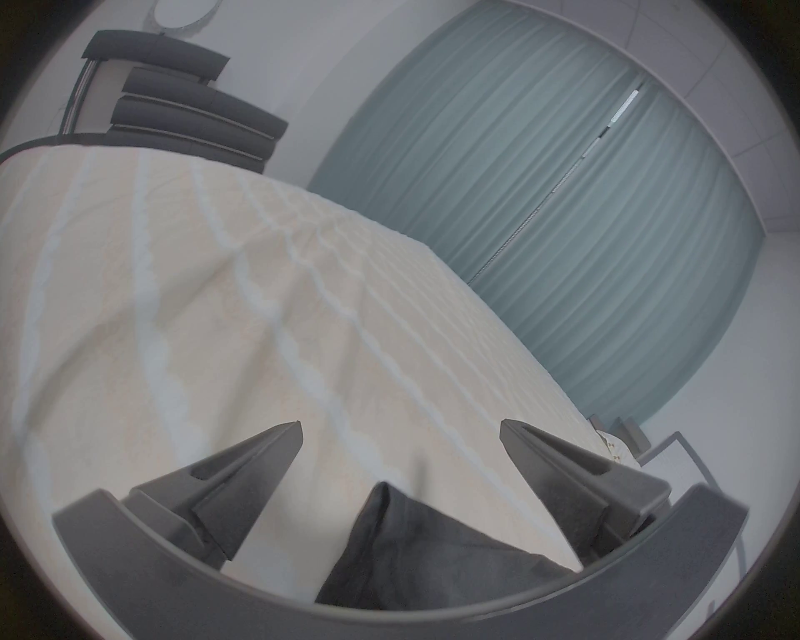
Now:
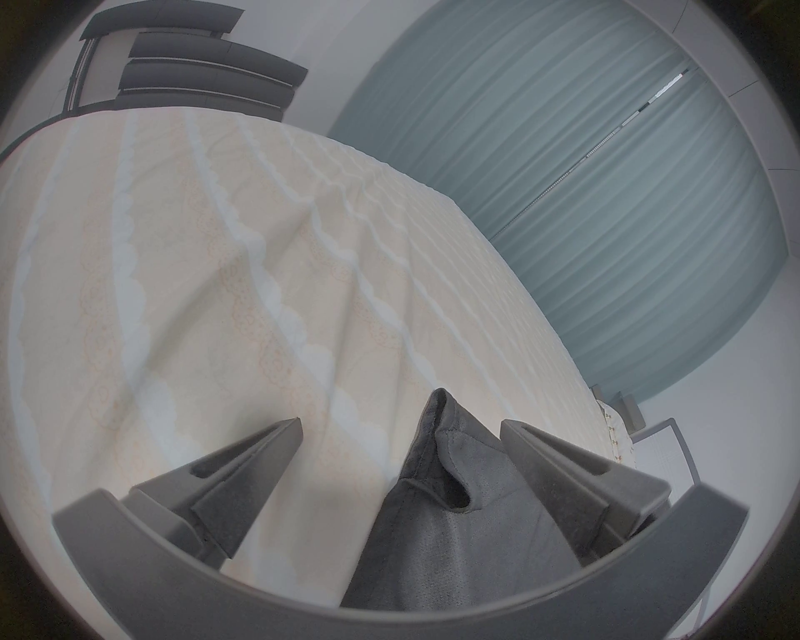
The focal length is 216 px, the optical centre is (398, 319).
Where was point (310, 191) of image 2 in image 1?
[247, 235]
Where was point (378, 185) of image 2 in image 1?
[339, 231]
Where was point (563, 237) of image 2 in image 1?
[539, 271]
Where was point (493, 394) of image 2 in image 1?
[471, 467]
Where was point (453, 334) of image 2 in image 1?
[414, 397]
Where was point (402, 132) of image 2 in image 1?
[377, 184]
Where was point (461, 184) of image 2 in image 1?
[435, 231]
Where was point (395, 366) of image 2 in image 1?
[314, 455]
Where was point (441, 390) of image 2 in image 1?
[387, 482]
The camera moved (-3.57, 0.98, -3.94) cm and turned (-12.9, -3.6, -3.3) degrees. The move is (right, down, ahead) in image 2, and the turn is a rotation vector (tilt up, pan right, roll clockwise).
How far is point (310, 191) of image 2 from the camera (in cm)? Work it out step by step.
Same point in image 1: (247, 235)
Lens distortion: too large to triangulate
Depth ≈ 20.1 cm
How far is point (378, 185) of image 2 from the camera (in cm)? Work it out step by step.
Same point in image 1: (339, 231)
Lens distortion: too large to triangulate
Depth ≈ 36.2 cm
